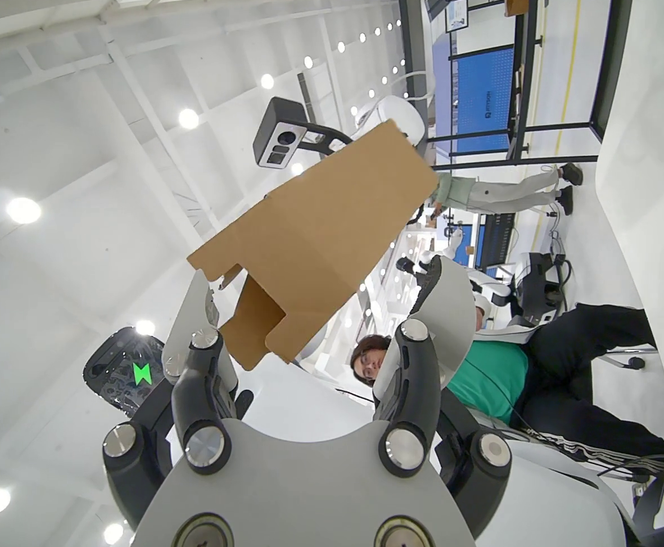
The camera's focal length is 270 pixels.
Prompt: Say which is more distant from the camera: pixel x=196, y=114 or pixel x=116, y=119.
Response: pixel x=196, y=114

Prompt: From the camera's point of view, which is nearer: pixel x=206, y=408 or pixel x=184, y=269?
Response: pixel x=206, y=408

Prompt: Out of pixel x=328, y=130 and pixel x=112, y=283, which is closer in?
Response: pixel x=328, y=130

Prompt: What is the distance between the camera and pixel x=317, y=235 (m)? Leave out the unit.
Response: 0.17

Prompt: What's the length of the vector from pixel x=116, y=119 to pixel x=112, y=283 (m)? Leave out the unit.
Response: 1.65

Prompt: distance from pixel x=206, y=408 to pixel x=184, y=269 (m)? Leave out the unit.
Response: 3.54

Prompt: What's the length of the vector from pixel x=317, y=235 to pixel x=328, y=130 (m)? Leave out the unit.
Response: 0.17

